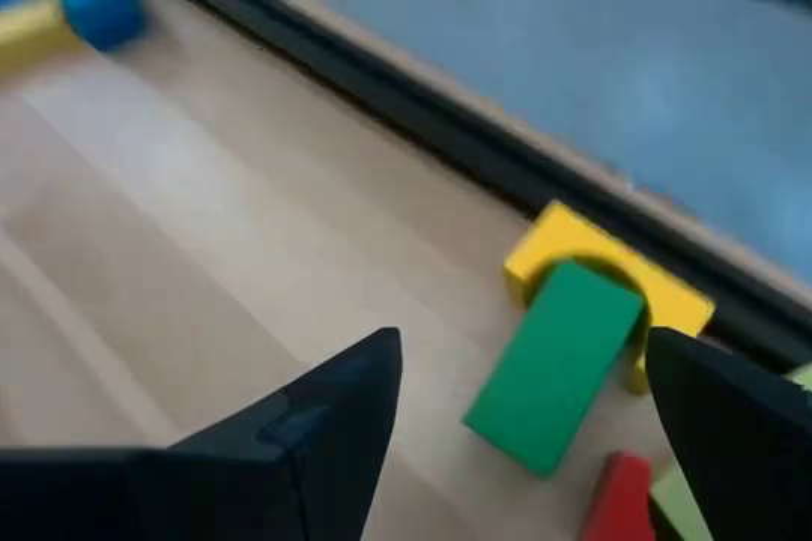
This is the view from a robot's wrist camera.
Operator: I need the blue block near (96, 24) at the red block near (618, 517). Do I move it left or right in the picture?
Robot: right
Operator: Identify which of the yellow block near (564, 238) and the green block near (534, 398) is closer to the gripper's fingertips.
Robot: green block
Operator: does moving the blue block near (96, 24) to the red block near (618, 517) mean bringing it closer to the camera or farther from the camera?
Robot: closer
Operator: As seen in the frame, should the yellow block near (564, 238) be carried up or down to reach the blue block near (96, 24)?
Robot: up
